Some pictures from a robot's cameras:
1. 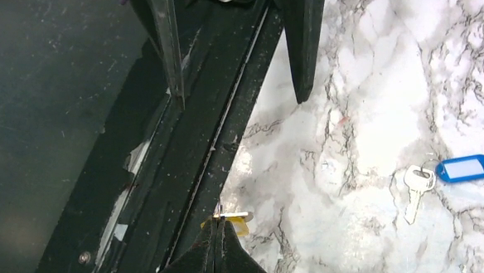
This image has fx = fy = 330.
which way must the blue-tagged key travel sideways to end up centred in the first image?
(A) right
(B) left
B
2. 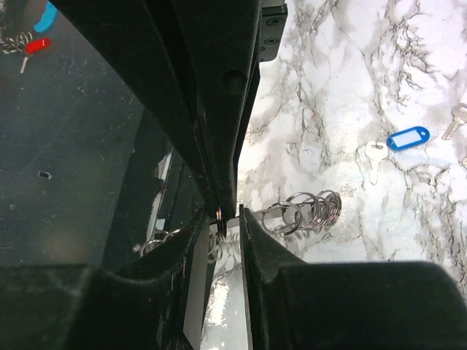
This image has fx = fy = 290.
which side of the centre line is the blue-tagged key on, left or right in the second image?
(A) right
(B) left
A
